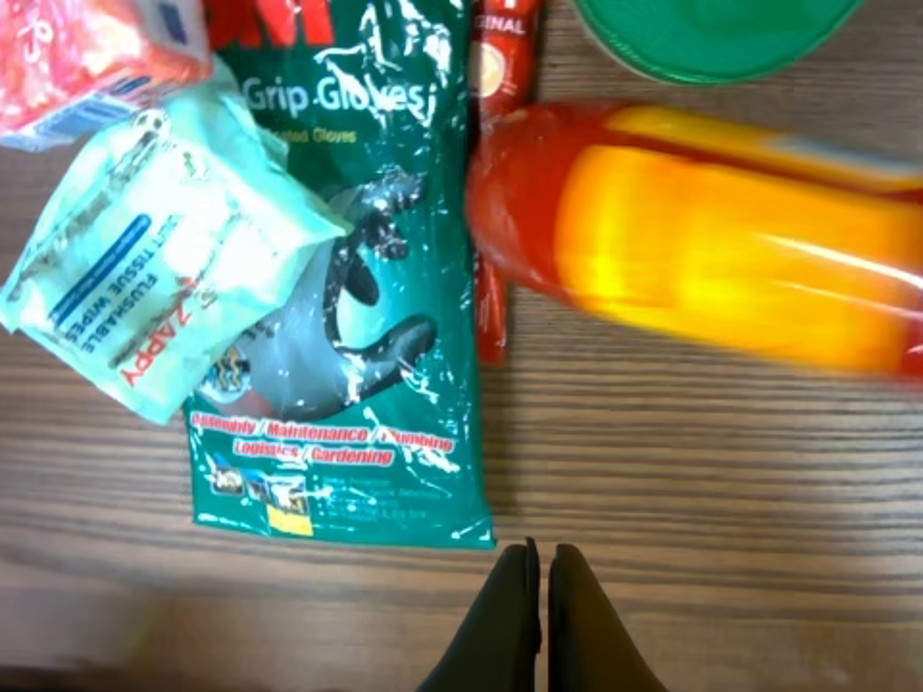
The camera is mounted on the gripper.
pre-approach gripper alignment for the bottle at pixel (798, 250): 0.050 metres right, then 0.038 metres up.
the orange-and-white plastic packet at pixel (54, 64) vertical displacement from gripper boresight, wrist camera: 0.071 metres up.
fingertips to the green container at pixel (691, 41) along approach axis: 0.070 metres.
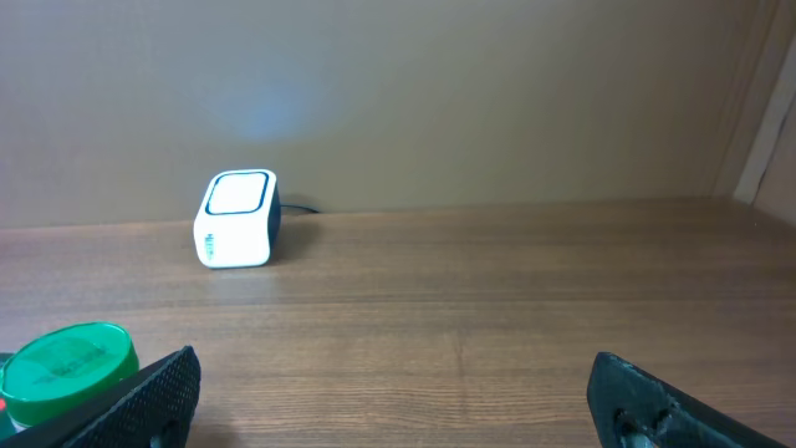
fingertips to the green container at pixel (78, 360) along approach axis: 0.115 metres.
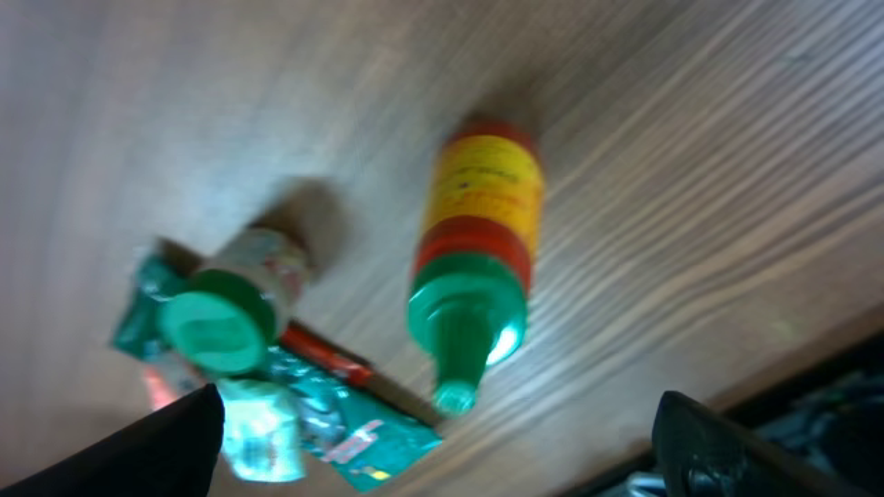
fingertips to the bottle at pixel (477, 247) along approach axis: 0.064 metres.
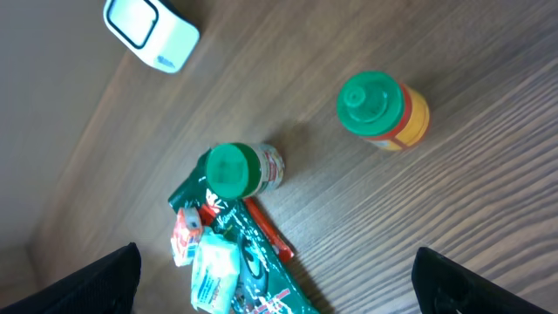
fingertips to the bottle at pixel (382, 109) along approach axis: 0.111 metres.
